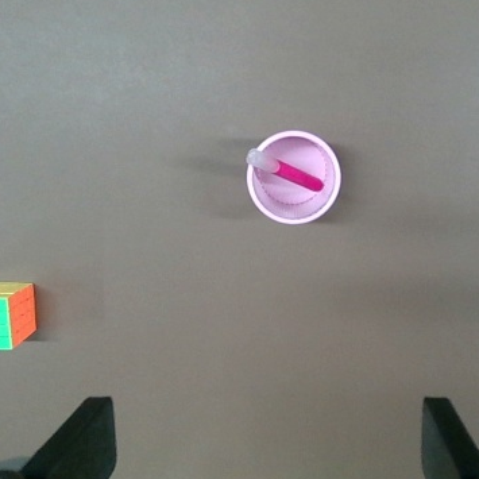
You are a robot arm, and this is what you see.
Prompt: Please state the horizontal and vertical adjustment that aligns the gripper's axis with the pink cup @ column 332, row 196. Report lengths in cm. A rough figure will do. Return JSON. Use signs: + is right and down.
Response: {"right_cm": 4, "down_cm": -7}

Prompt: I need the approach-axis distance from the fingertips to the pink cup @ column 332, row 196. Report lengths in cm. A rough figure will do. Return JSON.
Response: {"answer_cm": 37}

